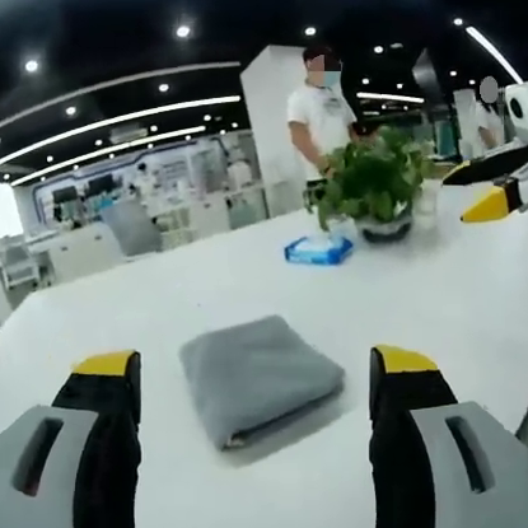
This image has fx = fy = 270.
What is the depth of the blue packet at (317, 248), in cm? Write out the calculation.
Real size ~ 18.7 cm
Edge pixels: (285, 248), (353, 248)
Apparent size = 353 - 285 = 68 px
Depth = focal length * real size / apparent size = 270 * 18.7 / 68 = 74.2 cm
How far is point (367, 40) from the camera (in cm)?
319.7
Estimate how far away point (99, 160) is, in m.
4.904
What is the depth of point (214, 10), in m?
2.295
